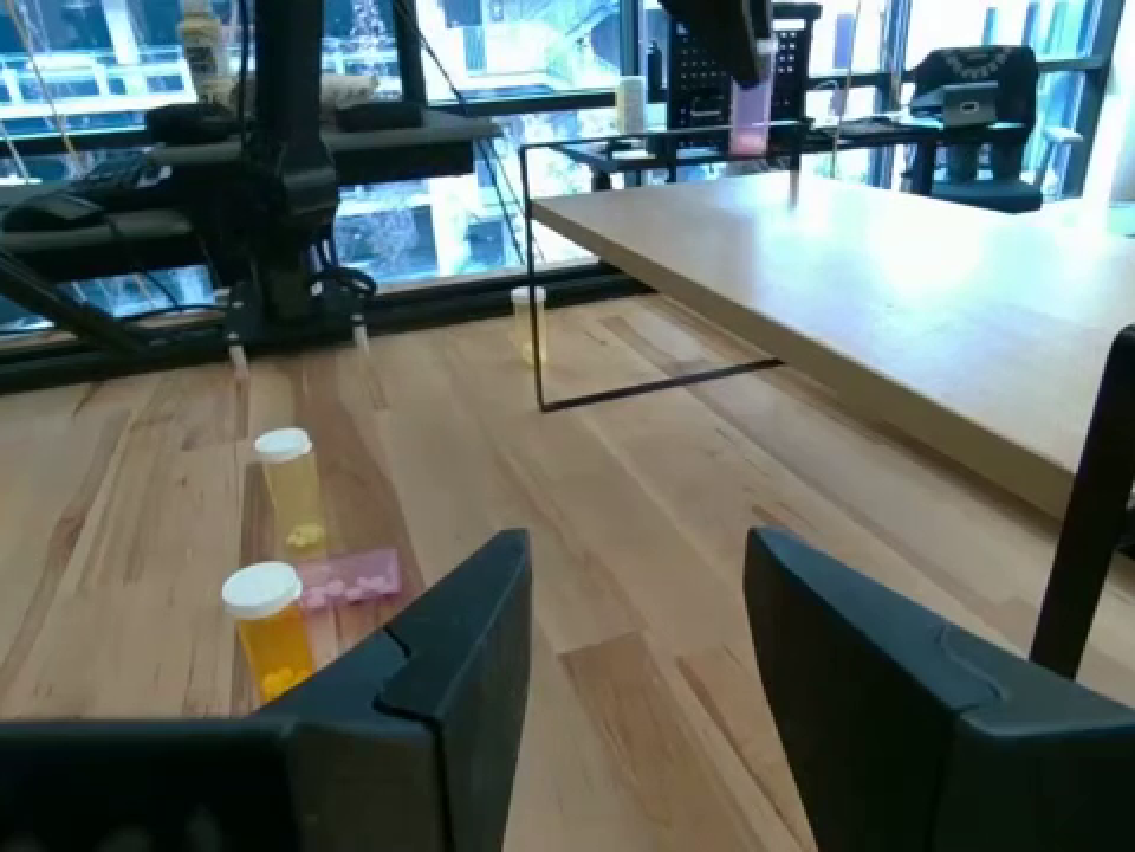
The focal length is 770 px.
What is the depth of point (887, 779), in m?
0.068
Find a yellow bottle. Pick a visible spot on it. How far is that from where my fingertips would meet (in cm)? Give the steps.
Where the fingertips would meet: pixel (651, 557), depth ~ 10.9 cm
Yellow bottle: pixel (261, 590), depth ~ 27.3 cm
Forward = object depth - fingertip depth = 27.3 - 10.9 = 16.4 cm
Right of the fingertips ~ -12.4 cm
Down from the fingertips ~ 4.0 cm
Straight-line distance = sqrt(forward**2 + right**2 + down**2) = sqrt(16.4**2 + (-12.4)**2 + 4.0**2) = 20.9 cm
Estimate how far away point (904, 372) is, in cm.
20.7
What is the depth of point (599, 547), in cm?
39.3
